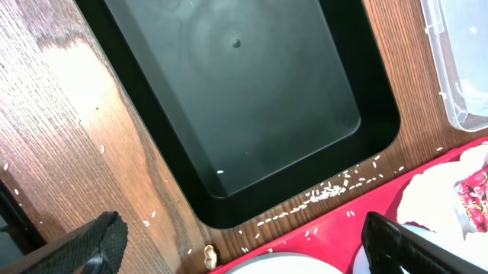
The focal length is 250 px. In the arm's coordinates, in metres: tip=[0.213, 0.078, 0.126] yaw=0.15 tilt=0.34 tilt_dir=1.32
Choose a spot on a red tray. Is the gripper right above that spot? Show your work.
Red tray: pixel (332, 246)
Spot straight below the gripper: (222, 153)
Gap right in the picture ≈ 0.118 m
Gap up in the picture ≈ -0.104 m
Picture right, in the arm's axes = (cos(yaw), sin(yaw)) = (cos(0.15), sin(0.15)) = (0.989, 0.149)
Picture up, in the arm's axes = (-sin(yaw), cos(yaw)) = (-0.149, 0.989)
Move = gap right · picture right + gap up · picture up = 0.118 · (0.989, 0.149) + (-0.104) · (-0.149, 0.989) = (0.132, -0.085) m
Target = tip + move = (0.213, 0.078) + (0.132, -0.085) = (0.345, -0.007) m
Distance to move = √(0.132² + (-0.085)²) = 0.157 m
Lined up (within 0.02 m)? 0.157 ≥ 0.02, so no
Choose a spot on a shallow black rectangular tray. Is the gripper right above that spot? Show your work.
Shallow black rectangular tray: pixel (253, 77)
Spot straight below the gripper: (222, 153)
Gap right in the picture ≈ 0.028 m
Gap up in the picture ≈ 0.069 m
Picture right, in the arm's axes = (cos(yaw), sin(yaw)) = (cos(0.15), sin(0.15)) = (0.989, 0.149)
Picture up, in the arm's axes = (-sin(yaw), cos(yaw)) = (-0.149, 0.989)
Move = gap right · picture right + gap up · picture up = 0.028 · (0.989, 0.149) + 0.069 · (-0.149, 0.989) = (0.017, 0.072) m
Target = tip + move = (0.213, 0.078) + (0.017, 0.072) = (0.230, 0.150) m
Distance to move = √(0.017² + 0.072²) = 0.074 m
Lined up (within 0.02 m)? 0.074 ≥ 0.02, so no
